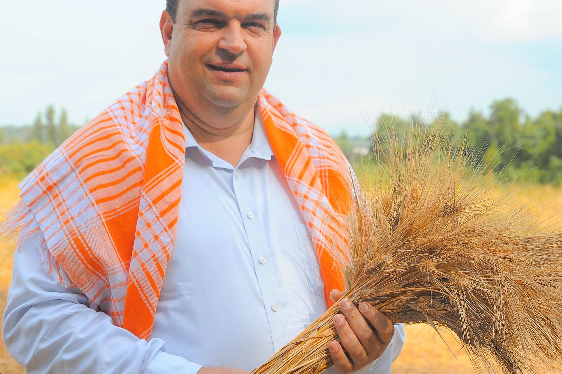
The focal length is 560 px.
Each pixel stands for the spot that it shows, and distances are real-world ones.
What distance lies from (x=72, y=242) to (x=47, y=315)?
21 centimetres

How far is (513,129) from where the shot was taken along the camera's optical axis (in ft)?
68.5

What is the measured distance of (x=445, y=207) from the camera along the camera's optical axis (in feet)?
5.72

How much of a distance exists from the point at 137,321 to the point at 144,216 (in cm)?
31

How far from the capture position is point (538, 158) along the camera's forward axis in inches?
650

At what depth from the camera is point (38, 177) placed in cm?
173

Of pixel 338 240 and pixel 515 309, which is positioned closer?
pixel 515 309

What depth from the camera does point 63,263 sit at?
160cm

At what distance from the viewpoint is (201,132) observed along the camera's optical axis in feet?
6.29

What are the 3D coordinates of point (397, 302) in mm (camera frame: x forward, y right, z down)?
(1685, 344, 342)

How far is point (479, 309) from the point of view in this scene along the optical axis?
1.57m

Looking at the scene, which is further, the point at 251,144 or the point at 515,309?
the point at 251,144

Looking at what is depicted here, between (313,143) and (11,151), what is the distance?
47.7 meters

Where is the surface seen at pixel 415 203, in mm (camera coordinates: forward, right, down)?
(1768, 416, 51)

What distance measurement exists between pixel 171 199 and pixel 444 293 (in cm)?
84

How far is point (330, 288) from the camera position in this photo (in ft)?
6.11

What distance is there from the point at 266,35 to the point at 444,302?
100 cm

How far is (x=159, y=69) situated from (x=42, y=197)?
2.00 ft

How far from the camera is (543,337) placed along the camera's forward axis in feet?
5.08

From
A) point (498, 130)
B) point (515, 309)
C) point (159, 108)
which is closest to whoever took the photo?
point (515, 309)

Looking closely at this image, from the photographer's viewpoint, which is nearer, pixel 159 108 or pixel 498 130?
pixel 159 108

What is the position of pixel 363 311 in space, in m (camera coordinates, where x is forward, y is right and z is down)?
(1.69, 0.24, 0.37)

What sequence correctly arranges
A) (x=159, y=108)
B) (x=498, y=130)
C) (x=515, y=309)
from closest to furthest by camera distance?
(x=515, y=309) < (x=159, y=108) < (x=498, y=130)
